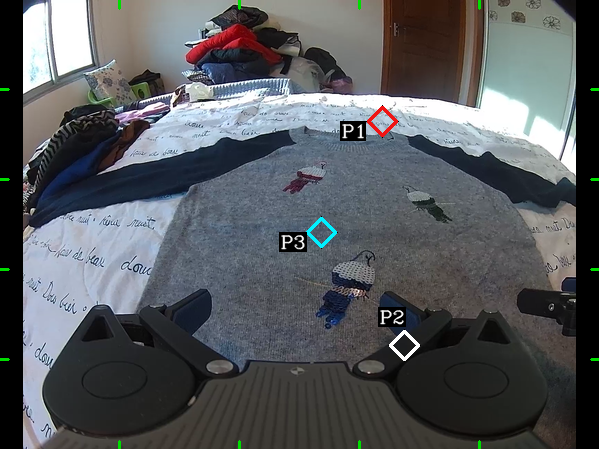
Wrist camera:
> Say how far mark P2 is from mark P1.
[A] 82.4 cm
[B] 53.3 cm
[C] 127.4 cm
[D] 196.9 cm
[B] 53.3 cm
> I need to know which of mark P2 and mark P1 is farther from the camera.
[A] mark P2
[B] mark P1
[B] mark P1
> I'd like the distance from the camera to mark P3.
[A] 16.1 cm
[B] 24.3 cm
[B] 24.3 cm
